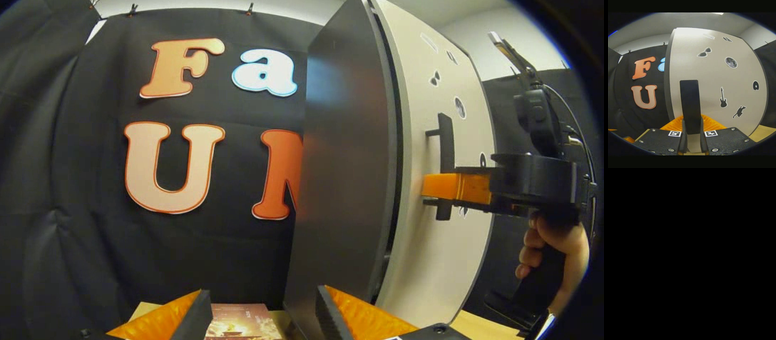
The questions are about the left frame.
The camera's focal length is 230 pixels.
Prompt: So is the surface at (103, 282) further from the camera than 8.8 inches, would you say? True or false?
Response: true

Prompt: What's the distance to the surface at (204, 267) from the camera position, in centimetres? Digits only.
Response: 60.4

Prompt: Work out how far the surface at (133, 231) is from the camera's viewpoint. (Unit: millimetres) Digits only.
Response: 546

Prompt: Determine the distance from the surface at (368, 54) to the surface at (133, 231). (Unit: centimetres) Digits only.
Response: 80.3

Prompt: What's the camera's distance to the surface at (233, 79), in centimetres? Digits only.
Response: 69.1

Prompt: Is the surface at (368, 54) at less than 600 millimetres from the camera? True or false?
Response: true

